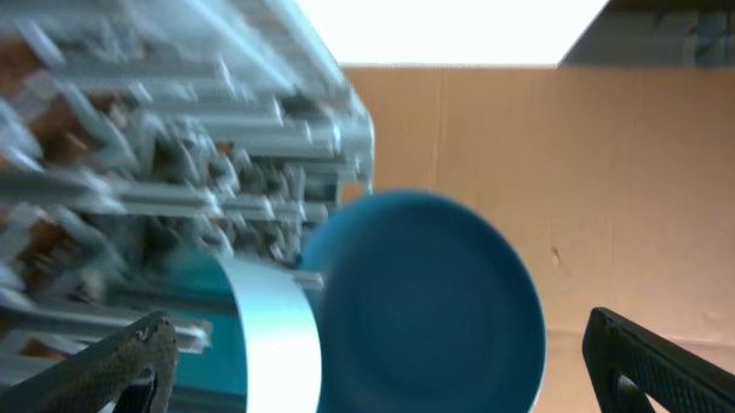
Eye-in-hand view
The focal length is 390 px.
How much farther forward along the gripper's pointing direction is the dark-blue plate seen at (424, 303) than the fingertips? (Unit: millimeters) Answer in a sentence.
Moving straight along its axis, the tool tip reaches the level of the dark-blue plate seen at (424, 303) after 192 mm.
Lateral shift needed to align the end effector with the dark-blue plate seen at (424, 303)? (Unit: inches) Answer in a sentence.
The side offset from the fingertips to the dark-blue plate seen at (424, 303) works out to 1.3 in to the right.
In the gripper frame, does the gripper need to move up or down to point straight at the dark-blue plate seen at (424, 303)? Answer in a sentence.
To aim directly at the dark-blue plate seen at (424, 303), the end effector must shift, in its own frame, down.
